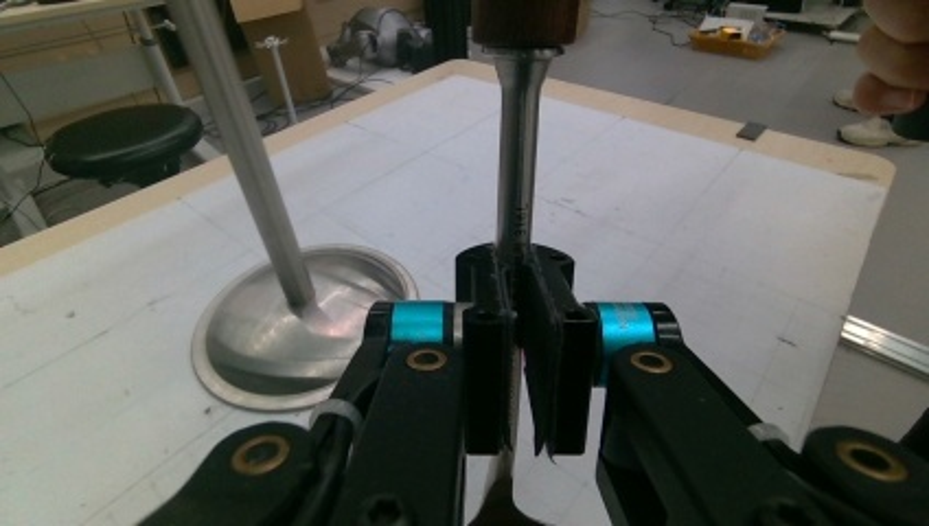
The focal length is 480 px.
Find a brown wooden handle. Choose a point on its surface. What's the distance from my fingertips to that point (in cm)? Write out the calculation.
Where the fingertips would meet: pixel (505, 294), depth ≈ 11.4 cm
Brown wooden handle: pixel (511, 23), depth ≈ 8.2 cm
Forward = object depth - fingertip depth = 8.2 - 11.4 = -3.2 cm
Right of the fingertips ≈ -0.1 cm
Down from the fingertips ≈ -4.9 cm
Total distance = √(forward² + right² + down²) = √((-3.2)² + (-0.1)² + (-4.9)²) = 5.9 cm
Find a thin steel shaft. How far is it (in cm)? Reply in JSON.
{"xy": [202, 33], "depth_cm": 20.1}
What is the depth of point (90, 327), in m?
0.324
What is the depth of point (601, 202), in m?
0.411
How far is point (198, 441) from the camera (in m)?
0.256
